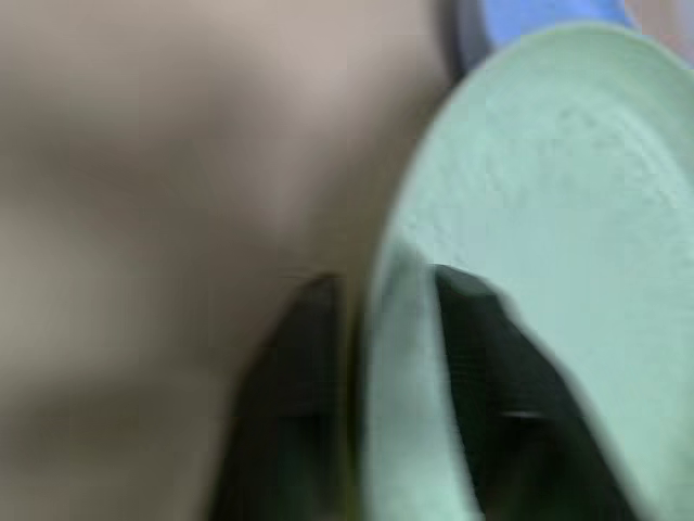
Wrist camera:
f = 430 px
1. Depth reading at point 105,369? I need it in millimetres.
88
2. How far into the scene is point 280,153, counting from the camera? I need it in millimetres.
115
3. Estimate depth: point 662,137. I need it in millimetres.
159
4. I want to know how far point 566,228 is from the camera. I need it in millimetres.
145
